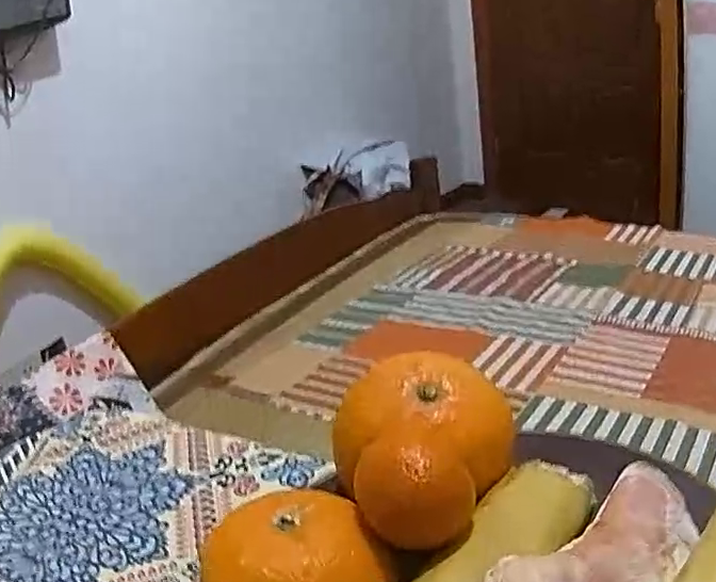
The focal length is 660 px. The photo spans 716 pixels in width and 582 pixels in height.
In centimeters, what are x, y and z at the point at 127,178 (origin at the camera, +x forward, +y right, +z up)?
(151.1, -55.3, 29.1)

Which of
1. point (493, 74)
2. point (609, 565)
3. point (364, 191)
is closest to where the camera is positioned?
point (609, 565)

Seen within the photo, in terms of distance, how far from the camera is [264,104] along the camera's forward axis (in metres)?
1.877

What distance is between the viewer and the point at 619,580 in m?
0.164

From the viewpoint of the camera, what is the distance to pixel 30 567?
0.912 ft

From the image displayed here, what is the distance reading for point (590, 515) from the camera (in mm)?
206

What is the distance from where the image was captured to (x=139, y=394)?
29.06 inches

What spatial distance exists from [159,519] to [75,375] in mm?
494

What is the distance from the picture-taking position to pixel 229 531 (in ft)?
0.610

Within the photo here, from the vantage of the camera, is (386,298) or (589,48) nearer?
(386,298)

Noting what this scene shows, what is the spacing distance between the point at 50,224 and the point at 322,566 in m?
1.370

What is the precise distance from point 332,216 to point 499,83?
183.5 cm

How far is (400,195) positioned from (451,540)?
1190 millimetres

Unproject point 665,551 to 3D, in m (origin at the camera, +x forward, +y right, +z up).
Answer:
(0.175, 0.094, -0.078)

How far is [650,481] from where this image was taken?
209 millimetres

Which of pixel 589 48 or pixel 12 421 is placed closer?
pixel 12 421

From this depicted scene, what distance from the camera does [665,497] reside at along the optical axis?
202 mm

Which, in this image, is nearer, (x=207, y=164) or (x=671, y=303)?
(x=671, y=303)

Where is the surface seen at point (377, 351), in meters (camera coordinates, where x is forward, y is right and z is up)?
(0.847, 0.025, -0.077)

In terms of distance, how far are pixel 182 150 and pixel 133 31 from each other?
348mm

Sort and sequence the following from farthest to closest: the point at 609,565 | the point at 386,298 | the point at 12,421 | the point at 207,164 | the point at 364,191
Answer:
the point at 364,191 → the point at 207,164 → the point at 386,298 → the point at 12,421 → the point at 609,565

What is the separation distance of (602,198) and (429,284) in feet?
5.987

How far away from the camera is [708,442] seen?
0.554 metres
